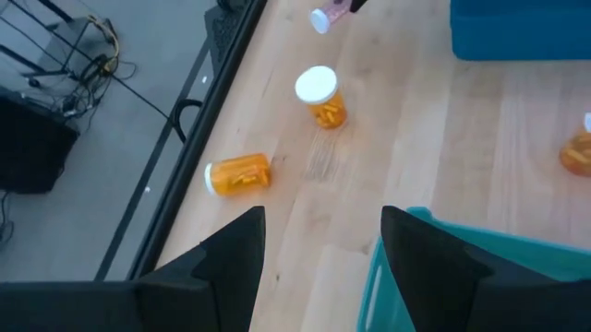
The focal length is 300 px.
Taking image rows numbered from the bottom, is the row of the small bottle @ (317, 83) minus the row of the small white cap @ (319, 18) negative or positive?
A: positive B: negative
B
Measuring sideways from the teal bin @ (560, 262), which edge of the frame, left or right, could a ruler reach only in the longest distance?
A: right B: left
B
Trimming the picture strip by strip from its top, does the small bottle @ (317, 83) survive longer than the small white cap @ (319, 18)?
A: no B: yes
B
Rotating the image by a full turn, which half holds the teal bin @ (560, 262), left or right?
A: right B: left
A
